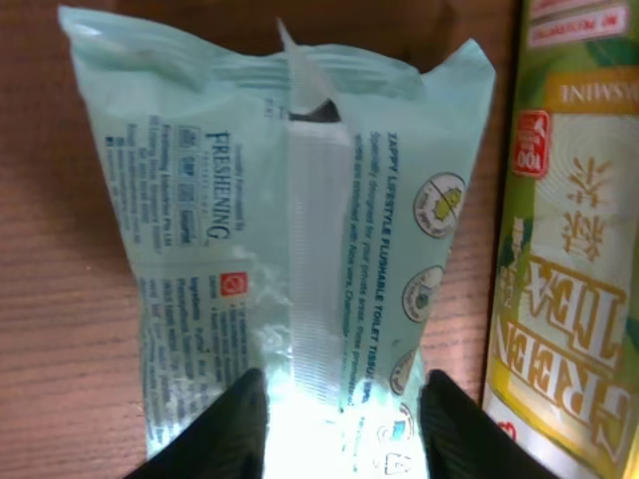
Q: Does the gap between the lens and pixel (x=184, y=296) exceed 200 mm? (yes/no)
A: No
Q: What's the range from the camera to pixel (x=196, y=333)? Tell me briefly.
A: Pixel (x=196, y=333) is at a depth of 82 mm.
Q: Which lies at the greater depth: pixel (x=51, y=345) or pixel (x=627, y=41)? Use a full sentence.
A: Of pixel (x=51, y=345) and pixel (x=627, y=41), the one sitting further away is pixel (x=51, y=345).
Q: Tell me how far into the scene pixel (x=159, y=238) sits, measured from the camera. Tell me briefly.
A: The picture puts pixel (x=159, y=238) at a depth of 77 mm.
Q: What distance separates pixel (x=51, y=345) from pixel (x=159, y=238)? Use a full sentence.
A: The direct distance between pixel (x=51, y=345) and pixel (x=159, y=238) works out to 62 mm.
